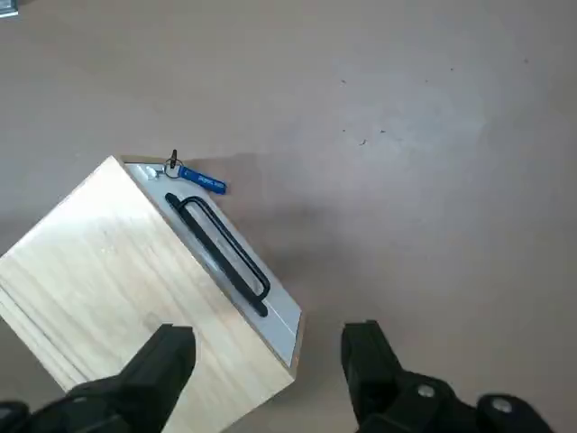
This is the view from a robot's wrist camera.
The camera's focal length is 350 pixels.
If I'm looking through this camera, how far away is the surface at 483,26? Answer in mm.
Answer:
530 mm.
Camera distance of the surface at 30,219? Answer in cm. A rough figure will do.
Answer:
66 cm.
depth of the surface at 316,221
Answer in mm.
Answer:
598 mm.
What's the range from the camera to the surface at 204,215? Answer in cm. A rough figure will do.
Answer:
49 cm.
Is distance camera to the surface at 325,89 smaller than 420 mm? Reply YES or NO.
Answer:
NO.
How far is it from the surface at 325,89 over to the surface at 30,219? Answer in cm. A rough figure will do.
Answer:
60 cm.
